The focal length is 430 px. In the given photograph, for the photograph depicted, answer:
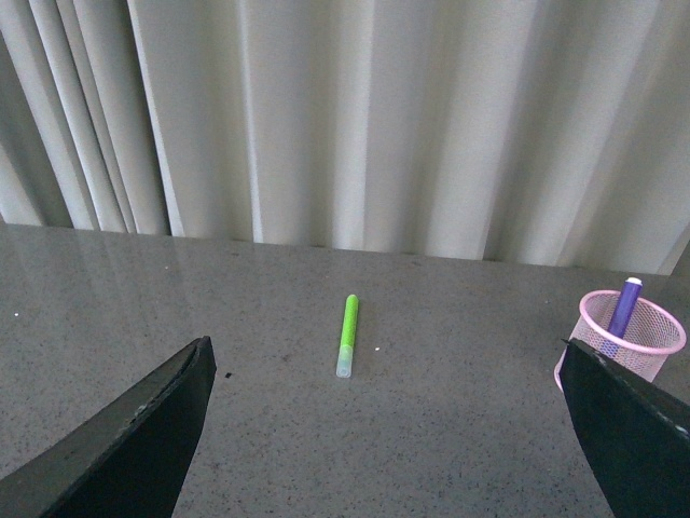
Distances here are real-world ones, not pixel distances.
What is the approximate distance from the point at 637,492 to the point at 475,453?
0.337 metres

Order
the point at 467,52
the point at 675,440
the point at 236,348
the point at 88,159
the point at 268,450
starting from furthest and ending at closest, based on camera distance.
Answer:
the point at 88,159
the point at 467,52
the point at 236,348
the point at 268,450
the point at 675,440

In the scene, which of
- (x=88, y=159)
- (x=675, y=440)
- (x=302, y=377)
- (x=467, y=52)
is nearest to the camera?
(x=675, y=440)

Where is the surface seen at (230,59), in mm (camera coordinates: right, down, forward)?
(-152, -273, 568)

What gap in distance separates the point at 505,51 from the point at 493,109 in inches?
2.71

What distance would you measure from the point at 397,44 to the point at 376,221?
246 millimetres

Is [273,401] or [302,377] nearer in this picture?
[273,401]

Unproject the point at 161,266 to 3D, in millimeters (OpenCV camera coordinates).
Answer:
(-267, 1, 625)

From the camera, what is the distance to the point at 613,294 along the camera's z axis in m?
0.447

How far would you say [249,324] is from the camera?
521 millimetres

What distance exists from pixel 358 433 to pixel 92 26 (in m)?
0.566

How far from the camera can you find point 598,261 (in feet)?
2.302

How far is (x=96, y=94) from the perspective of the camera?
0.575 metres

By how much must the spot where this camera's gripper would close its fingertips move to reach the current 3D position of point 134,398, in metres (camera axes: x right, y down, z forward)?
(-0.046, 0.002, -0.025)

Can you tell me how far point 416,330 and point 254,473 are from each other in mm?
254

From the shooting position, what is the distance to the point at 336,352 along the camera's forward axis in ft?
1.599

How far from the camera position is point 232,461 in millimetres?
364

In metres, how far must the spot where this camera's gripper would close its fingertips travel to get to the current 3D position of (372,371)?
0.374

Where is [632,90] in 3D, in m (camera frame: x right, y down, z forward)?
(0.362, -0.220, 0.536)

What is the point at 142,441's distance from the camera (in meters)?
0.071

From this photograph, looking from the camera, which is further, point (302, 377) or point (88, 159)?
point (88, 159)

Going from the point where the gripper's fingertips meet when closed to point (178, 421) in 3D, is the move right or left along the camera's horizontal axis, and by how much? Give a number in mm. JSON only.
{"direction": "left", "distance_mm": 41}

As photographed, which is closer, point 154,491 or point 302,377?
point 154,491

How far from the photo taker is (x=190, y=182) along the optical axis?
656 millimetres

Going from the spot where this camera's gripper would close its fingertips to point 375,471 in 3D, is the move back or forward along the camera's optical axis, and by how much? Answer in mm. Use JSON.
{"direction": "forward", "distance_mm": 262}

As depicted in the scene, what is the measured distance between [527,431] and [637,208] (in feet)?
1.414

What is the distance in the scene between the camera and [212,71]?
586 millimetres
